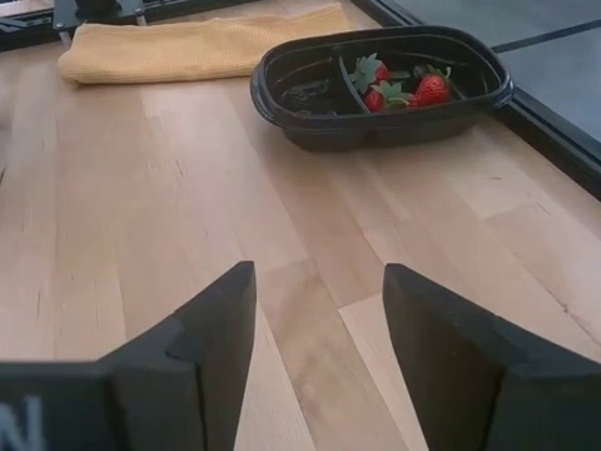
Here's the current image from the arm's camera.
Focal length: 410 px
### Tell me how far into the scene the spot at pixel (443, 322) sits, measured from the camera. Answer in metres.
approx. 0.075 metres

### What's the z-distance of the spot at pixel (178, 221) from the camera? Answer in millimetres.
approx. 330 millimetres

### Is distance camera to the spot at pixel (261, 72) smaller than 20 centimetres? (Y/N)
N

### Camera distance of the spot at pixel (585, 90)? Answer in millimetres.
approx. 1901 millimetres

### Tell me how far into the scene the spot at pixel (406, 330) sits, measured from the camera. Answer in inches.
approx. 3.6 inches

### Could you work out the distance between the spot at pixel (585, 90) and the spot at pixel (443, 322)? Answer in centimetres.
approx. 231.7 centimetres

